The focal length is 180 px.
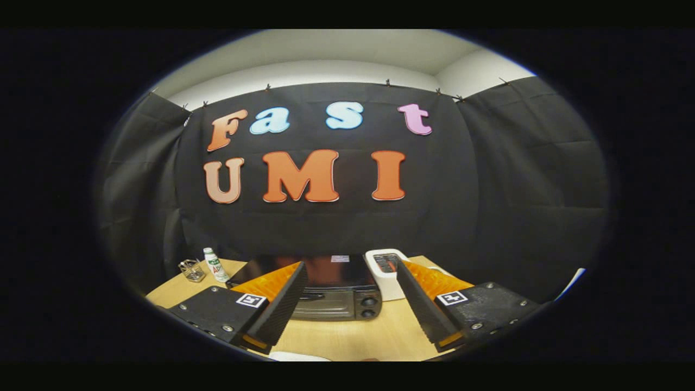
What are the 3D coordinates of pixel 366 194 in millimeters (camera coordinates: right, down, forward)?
(69, -23, 849)

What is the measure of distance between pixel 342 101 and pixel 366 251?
93.7 centimetres

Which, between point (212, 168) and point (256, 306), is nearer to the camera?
point (256, 306)

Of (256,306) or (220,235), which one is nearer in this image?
(256,306)

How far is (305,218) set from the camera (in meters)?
0.834

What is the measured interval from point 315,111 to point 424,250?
1062mm

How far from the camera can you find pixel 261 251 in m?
0.817

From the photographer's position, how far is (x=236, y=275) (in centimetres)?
35.2

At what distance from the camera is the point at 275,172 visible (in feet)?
2.675

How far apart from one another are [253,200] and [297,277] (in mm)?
846

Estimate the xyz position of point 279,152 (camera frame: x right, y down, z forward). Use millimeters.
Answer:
(-375, -273, 812)

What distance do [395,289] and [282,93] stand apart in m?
1.259

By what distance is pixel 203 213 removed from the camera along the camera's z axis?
0.791 meters

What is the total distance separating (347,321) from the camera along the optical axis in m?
0.390

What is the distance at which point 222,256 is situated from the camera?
80.1 centimetres

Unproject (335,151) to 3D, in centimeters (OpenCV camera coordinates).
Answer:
(-8.5, -26.9, 83.2)

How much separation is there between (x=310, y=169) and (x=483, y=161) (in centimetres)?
101.7

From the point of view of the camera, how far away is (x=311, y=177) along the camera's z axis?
2.726 ft

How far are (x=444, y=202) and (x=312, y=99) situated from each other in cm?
99.1

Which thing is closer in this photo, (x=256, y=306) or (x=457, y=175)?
(x=256, y=306)

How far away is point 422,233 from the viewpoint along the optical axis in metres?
0.863
